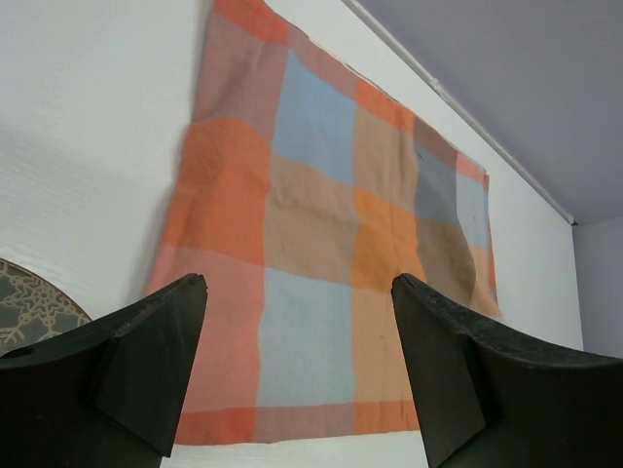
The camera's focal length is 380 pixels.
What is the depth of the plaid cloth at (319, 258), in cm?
36.2
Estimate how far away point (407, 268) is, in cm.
41.5
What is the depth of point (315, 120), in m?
0.378
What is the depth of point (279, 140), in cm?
34.1
